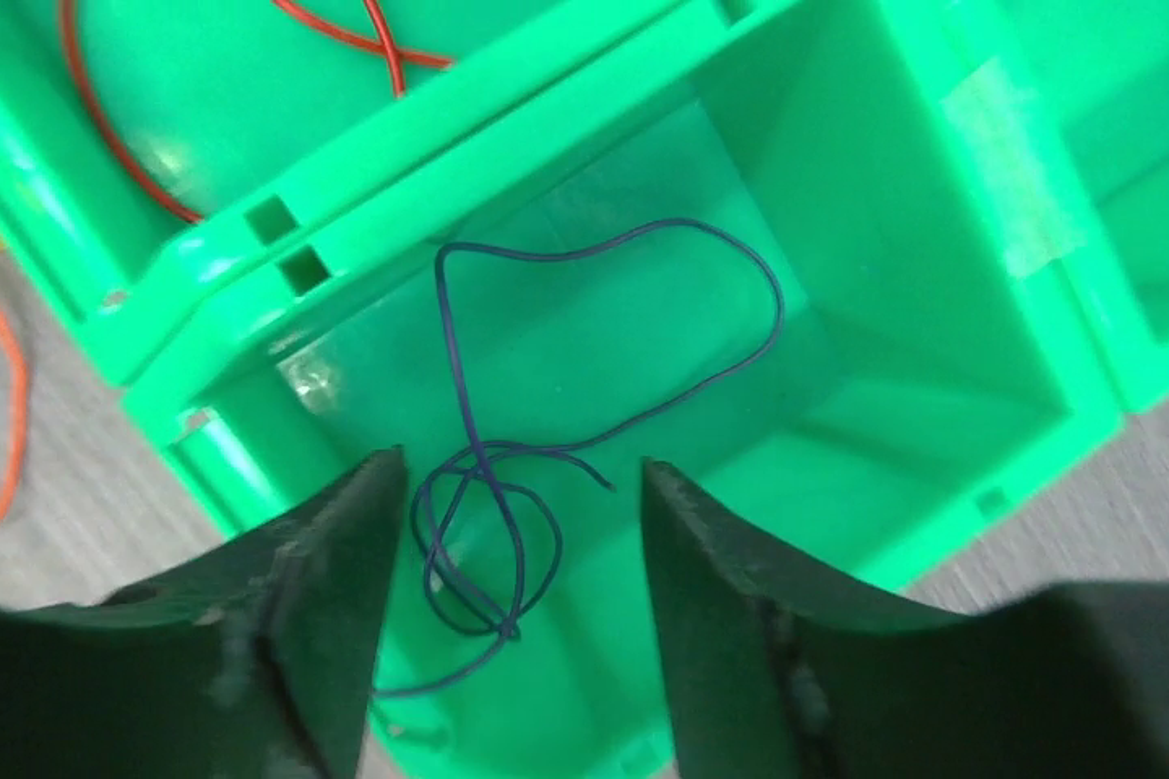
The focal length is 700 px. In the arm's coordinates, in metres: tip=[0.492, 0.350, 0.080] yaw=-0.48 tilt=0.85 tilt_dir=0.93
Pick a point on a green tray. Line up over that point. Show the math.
Green tray: pixel (760, 120)
Going straight down, the gripper lands at: (489, 440)
Error right in the picture ~ 0.067 m
Error up in the picture ~ 0.086 m
Picture right, in the arm's axes = (cos(yaw), sin(yaw)) = (cos(-0.48), sin(-0.48)) = (0.887, -0.462)
Picture up, in the arm's axes = (-sin(yaw), cos(yaw)) = (0.462, 0.887)
Move = error right * picture right + error up * picture up = 0.067 * (0.887, -0.462) + 0.086 * (0.462, 0.887) = (0.099, 0.045) m
Goal = tip + move = (0.492, 0.350) + (0.099, 0.045) = (0.591, 0.395) m
Distance to move = sqrt(0.099**2 + 0.045**2) = 0.109 m
Already lined up (within 0.02 m)? 0.109 >= 0.02, so no
